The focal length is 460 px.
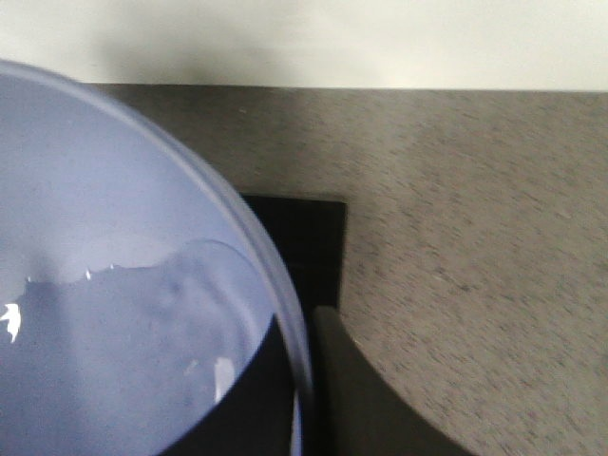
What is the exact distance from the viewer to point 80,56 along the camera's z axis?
16.17 inches

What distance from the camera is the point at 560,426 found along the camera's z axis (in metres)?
0.296

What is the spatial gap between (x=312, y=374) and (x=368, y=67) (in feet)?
1.133

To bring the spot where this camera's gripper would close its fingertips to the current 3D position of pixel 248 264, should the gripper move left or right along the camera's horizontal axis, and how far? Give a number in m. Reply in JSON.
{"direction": "left", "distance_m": 0.019}

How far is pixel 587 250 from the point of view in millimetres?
341

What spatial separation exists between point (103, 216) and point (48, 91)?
0.043m

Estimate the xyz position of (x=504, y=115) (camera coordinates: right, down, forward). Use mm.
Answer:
(163, -85, 387)

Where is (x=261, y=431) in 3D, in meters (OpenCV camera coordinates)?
(-0.006, 0.030, 0.066)

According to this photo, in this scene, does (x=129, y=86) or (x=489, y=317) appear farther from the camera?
(x=129, y=86)

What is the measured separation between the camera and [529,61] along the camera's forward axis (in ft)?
1.261

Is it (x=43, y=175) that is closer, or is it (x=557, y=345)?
(x=43, y=175)

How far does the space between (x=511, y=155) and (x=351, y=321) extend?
0.605 feet

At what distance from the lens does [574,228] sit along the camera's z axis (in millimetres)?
348

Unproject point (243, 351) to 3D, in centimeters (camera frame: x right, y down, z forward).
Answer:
(-2.0, 4.1, 14.4)

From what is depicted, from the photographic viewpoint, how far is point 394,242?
36.5 cm

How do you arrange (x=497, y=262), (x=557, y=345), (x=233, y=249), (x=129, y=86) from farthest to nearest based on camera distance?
1. (x=129, y=86)
2. (x=497, y=262)
3. (x=557, y=345)
4. (x=233, y=249)

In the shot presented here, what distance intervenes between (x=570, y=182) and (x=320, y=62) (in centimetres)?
22.1

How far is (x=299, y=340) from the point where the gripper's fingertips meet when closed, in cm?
2.2

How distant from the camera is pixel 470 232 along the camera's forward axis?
35.8 cm

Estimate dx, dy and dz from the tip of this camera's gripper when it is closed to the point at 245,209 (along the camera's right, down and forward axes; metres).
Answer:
(-0.020, -0.035, 0.028)

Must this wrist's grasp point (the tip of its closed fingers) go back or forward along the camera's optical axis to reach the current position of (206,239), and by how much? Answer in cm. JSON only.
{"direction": "forward", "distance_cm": 3.2}

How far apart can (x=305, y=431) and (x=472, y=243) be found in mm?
293

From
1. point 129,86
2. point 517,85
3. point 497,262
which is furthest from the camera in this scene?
point 129,86

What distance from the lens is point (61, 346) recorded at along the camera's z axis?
0.157m

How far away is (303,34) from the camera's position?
1.209ft

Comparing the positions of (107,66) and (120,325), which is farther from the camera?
(107,66)

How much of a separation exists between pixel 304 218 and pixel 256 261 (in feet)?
0.789
